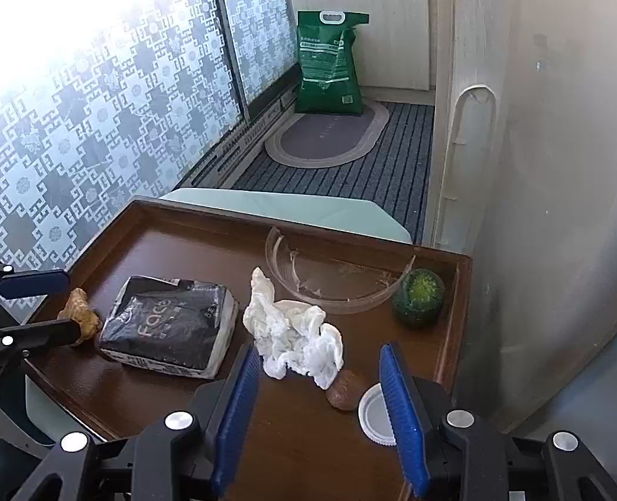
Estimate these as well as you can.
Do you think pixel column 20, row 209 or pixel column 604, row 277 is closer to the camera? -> pixel column 604, row 277
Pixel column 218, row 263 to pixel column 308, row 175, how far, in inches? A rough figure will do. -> around 34 in
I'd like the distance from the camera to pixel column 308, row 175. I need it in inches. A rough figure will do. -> around 42 in
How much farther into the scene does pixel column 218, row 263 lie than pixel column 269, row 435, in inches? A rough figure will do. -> around 3 in
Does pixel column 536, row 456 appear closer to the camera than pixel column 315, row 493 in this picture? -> yes
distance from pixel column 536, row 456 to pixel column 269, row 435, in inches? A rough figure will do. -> around 5 in
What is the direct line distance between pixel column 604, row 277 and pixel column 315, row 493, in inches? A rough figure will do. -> around 6 in
